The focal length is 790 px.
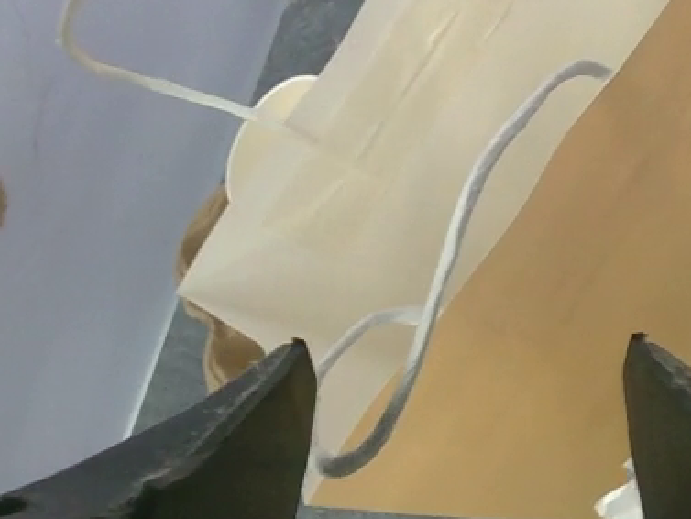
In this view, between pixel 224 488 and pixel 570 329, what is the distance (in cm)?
16.0

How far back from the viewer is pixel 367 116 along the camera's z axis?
28.9 centimetres

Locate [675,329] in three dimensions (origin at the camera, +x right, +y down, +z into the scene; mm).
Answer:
(117, 25, 267)

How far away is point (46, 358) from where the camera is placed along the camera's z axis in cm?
82.1

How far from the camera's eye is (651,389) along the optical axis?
11.7 centimetres

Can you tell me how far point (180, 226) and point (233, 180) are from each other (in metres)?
0.434

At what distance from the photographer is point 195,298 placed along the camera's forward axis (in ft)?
0.944

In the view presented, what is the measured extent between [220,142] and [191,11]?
0.137 meters

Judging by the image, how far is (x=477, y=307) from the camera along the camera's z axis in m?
0.208

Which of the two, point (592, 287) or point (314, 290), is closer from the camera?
point (592, 287)

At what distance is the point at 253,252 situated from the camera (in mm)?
297

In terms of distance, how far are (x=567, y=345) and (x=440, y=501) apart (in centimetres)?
6.4

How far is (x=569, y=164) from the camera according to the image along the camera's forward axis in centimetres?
19.6

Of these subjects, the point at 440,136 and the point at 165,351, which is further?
the point at 165,351

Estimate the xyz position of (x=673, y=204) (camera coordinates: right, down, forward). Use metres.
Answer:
(0.099, -0.017, 0.228)

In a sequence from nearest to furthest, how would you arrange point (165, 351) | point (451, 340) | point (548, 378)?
point (451, 340)
point (548, 378)
point (165, 351)

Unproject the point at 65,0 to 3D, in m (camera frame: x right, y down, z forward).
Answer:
(-0.251, -0.236, 0.776)

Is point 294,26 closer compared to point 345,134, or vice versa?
point 345,134

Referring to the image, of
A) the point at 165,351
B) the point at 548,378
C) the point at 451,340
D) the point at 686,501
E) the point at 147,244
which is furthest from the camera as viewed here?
the point at 147,244

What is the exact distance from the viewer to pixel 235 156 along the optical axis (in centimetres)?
47.7

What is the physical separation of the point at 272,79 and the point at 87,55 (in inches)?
6.69

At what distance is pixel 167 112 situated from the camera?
85.9 centimetres

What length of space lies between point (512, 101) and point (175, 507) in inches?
9.49
